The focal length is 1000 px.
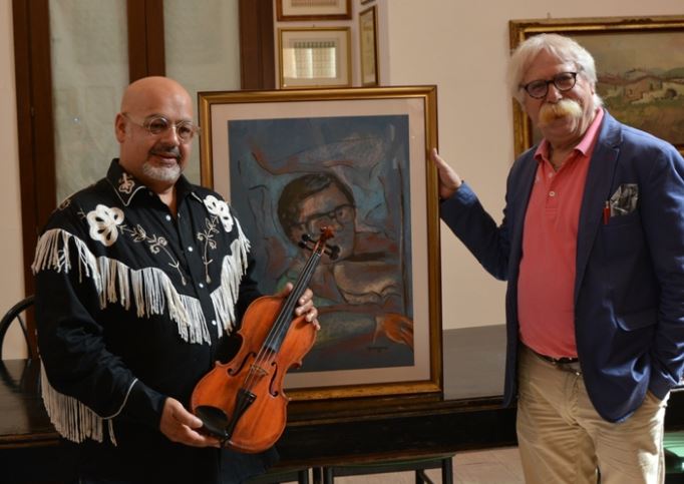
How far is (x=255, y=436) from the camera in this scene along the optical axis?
6.98 feet

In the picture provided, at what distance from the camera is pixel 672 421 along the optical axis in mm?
2664

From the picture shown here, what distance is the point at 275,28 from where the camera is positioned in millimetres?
5336

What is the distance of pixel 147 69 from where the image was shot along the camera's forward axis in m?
5.19

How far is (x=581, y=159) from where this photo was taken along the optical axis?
2402 mm

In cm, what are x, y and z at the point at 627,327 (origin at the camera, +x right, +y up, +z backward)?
(66, -20, -229)

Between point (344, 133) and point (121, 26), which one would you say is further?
point (121, 26)

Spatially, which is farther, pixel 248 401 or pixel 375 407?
pixel 375 407

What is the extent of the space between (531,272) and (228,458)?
33.4 inches

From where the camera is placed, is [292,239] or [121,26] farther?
[121,26]

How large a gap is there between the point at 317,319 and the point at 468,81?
8.16ft

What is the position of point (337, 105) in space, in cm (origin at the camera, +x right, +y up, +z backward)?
(-1, 35, -259)

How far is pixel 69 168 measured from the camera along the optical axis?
16.9 feet

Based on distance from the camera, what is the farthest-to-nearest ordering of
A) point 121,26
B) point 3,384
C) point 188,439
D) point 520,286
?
1. point 121,26
2. point 3,384
3. point 520,286
4. point 188,439

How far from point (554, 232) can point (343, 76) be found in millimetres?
3175

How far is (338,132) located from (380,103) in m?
0.13

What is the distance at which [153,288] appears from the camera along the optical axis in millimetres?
2111

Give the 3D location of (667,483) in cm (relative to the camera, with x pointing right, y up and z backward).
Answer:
(98, -73, -301)

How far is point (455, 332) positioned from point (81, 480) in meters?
1.72

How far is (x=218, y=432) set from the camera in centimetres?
208

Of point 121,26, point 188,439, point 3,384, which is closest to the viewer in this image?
point 188,439

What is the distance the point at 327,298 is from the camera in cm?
264

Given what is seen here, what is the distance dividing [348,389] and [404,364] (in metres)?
0.17
